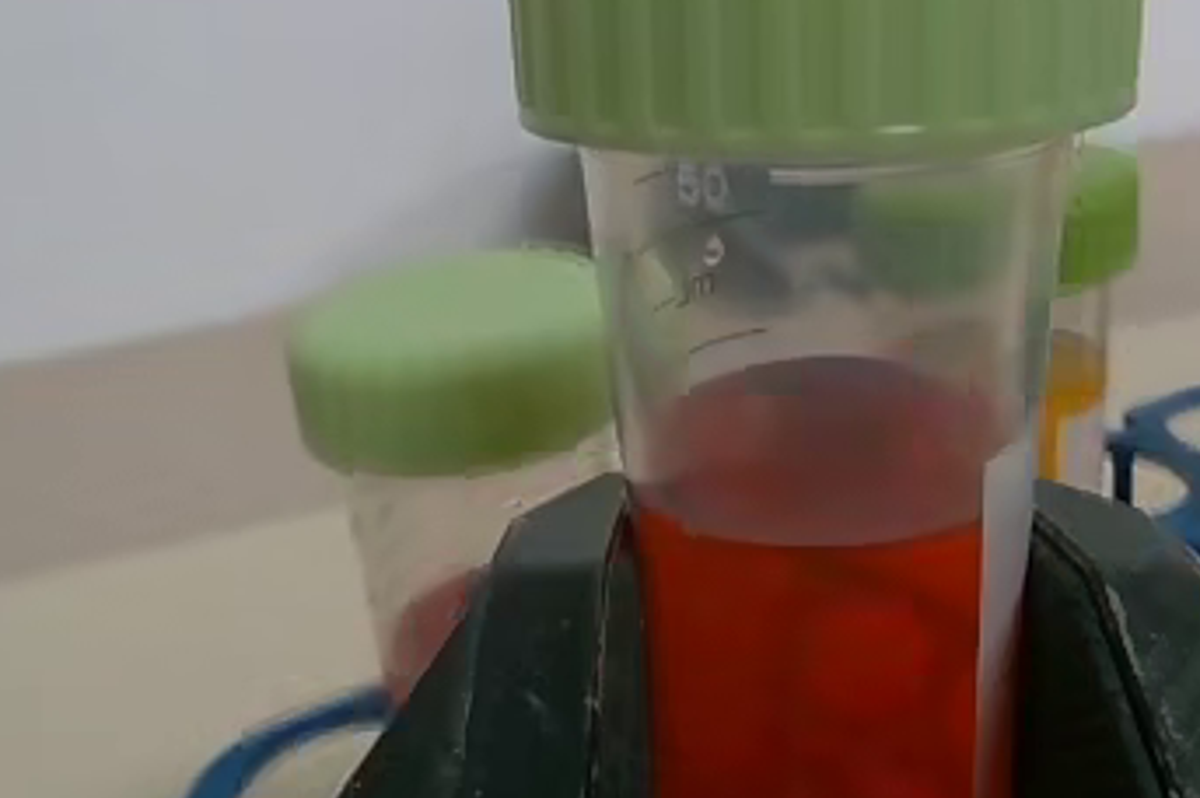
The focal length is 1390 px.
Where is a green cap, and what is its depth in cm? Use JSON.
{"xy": [785, 12], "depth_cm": 6.3}
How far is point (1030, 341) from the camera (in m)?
0.076
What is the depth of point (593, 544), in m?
0.084
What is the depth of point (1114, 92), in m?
0.070
